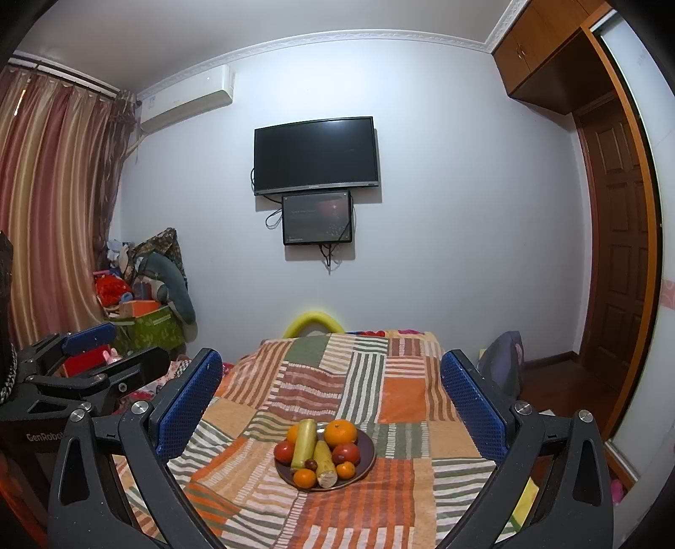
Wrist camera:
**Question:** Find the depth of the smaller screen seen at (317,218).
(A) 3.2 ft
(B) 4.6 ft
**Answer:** B

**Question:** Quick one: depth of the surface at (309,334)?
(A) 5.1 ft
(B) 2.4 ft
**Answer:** A

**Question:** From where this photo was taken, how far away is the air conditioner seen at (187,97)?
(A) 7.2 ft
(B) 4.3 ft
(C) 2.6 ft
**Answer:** B

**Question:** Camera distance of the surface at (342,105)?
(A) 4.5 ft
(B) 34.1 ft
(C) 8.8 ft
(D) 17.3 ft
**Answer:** A

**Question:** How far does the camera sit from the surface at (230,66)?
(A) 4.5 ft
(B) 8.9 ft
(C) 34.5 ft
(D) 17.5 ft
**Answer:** A

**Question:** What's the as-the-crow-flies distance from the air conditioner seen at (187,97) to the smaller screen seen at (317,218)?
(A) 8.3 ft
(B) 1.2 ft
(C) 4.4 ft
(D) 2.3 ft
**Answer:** C

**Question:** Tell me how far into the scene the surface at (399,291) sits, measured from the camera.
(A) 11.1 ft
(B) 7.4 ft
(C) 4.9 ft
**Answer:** C

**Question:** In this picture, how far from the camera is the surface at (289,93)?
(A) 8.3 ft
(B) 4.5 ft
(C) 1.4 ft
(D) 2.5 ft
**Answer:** B

